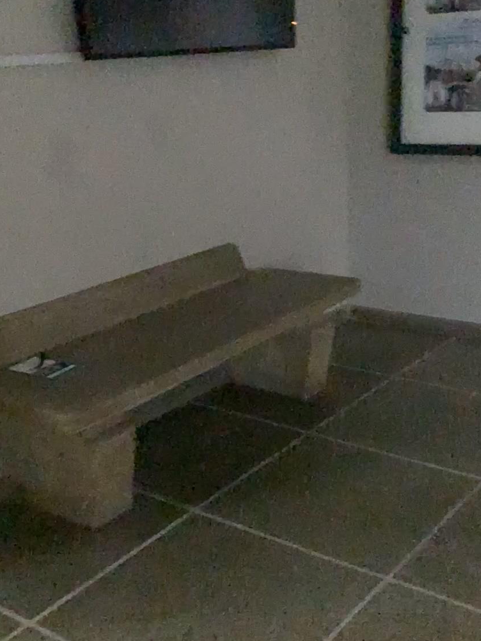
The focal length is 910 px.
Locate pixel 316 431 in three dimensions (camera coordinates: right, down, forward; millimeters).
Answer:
(287, 421, 3474)

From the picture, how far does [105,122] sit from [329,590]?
177 centimetres

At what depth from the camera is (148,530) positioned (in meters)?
2.82

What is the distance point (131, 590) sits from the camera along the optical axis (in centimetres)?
251

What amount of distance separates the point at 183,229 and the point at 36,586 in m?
1.63

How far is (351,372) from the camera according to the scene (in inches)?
158

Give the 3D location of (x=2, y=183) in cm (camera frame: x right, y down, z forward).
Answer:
(-76, -44, 289)

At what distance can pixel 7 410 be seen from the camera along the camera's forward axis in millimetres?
2790

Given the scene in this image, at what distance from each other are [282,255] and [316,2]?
1172 millimetres

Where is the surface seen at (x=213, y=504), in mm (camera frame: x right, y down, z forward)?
(-89, 598, 2973)

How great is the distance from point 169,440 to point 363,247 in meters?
1.76

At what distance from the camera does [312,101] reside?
4231 mm

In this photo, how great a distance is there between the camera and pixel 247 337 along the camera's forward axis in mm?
3247

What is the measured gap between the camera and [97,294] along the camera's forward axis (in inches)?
130

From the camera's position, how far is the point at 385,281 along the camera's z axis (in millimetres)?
4707

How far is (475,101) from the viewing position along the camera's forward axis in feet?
13.6
